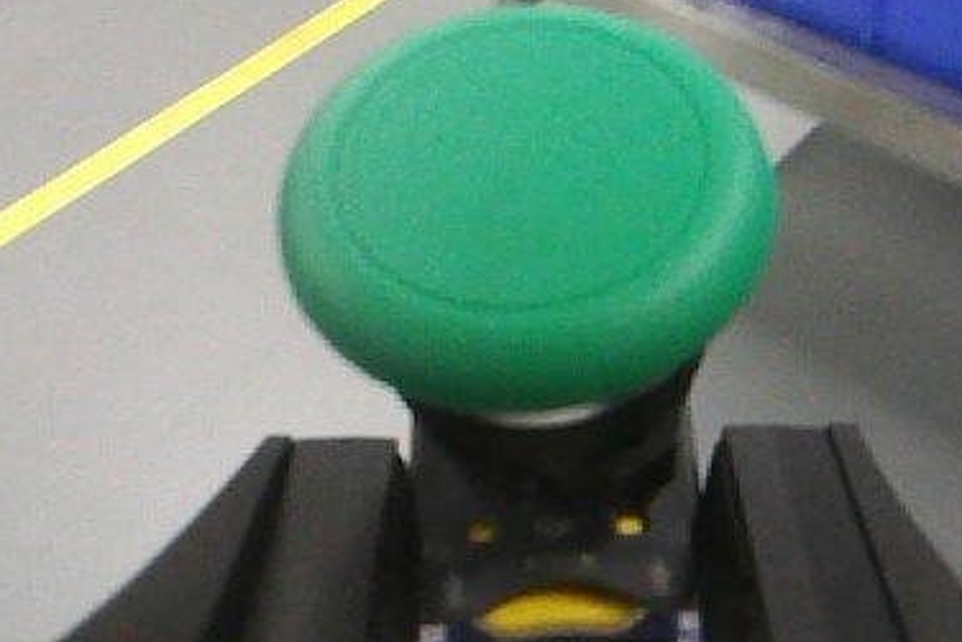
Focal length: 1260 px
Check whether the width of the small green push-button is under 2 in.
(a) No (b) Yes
(b)
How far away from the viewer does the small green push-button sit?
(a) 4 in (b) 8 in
(a)
